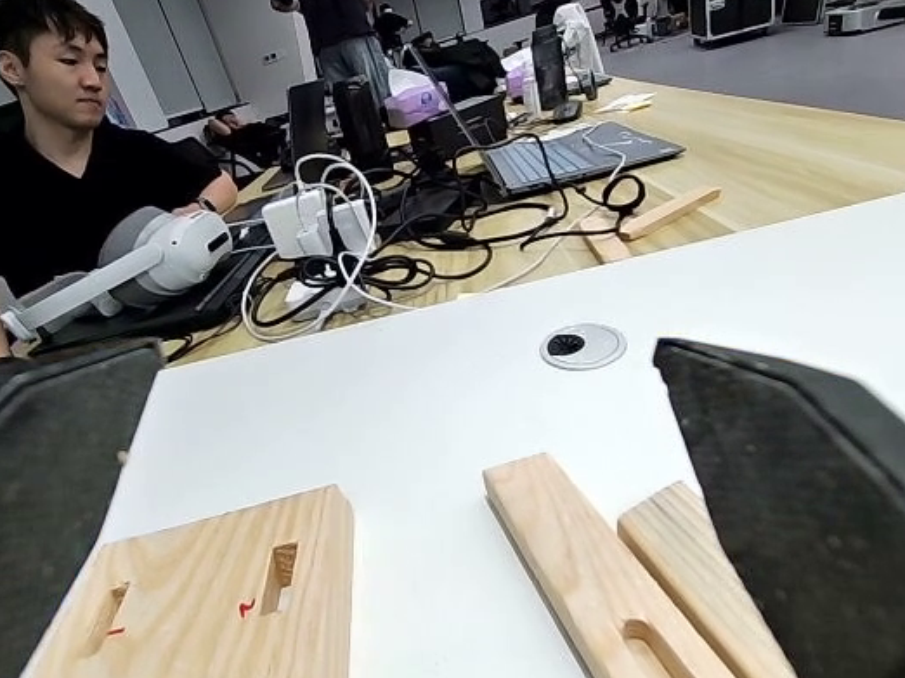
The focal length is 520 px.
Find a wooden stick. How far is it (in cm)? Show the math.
Pixel: (644, 654)
Edge pixels: (567, 630), (641, 569)
Apparent size = √((641 - 567)² + (630 - 569)²) = 96 px
Physical size ≈ 3.6 cm
Depth = focal length × physical size / apparent size = 520 × 3.6 / 96 = 19.5 cm
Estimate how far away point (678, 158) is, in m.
0.714
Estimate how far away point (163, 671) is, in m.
0.211
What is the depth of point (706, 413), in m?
0.081
